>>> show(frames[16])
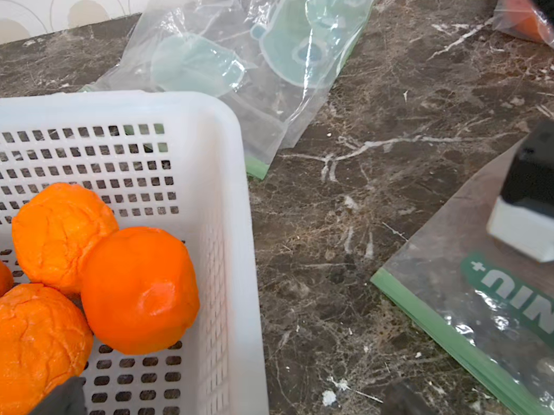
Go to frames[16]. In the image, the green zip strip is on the right.
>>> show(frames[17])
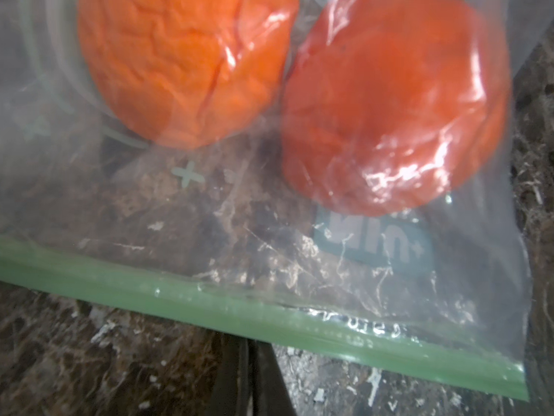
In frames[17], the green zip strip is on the left.
